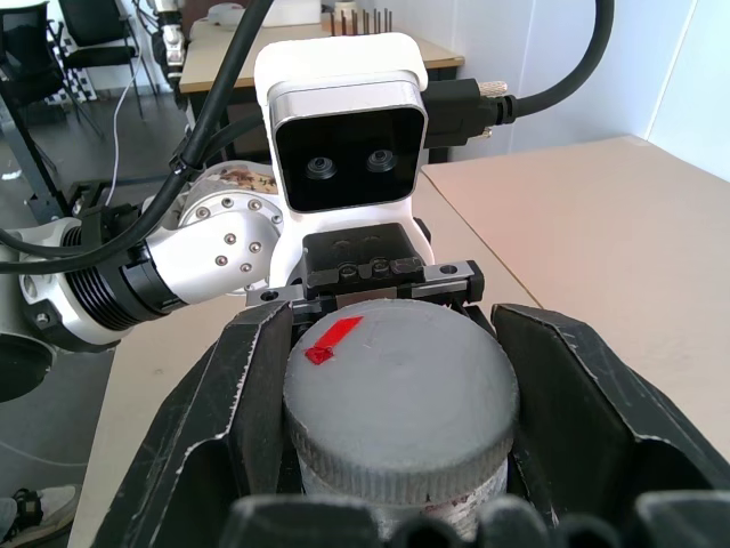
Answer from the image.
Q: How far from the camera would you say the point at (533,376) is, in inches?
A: 3.3 in
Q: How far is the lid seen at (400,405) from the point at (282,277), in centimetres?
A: 10.1 cm
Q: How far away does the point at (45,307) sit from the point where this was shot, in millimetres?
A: 205 mm
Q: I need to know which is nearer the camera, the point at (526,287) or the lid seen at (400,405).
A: The lid seen at (400,405)
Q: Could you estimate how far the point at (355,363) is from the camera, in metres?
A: 0.090 m
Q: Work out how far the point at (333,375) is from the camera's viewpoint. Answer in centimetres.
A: 8.8 cm
